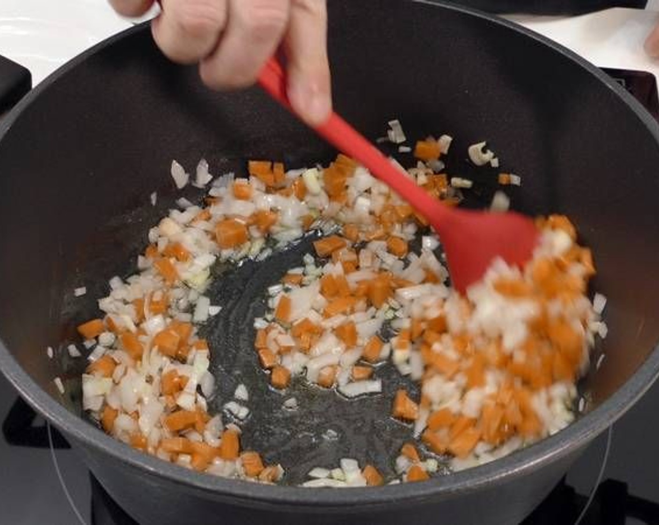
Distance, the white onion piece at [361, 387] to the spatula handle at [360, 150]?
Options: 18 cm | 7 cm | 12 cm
12 cm
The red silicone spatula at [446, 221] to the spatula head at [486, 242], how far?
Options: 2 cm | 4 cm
2 cm
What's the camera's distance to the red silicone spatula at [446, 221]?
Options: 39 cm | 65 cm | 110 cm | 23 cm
65 cm
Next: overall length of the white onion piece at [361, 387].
2 cm
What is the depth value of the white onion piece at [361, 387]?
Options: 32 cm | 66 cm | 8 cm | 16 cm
66 cm
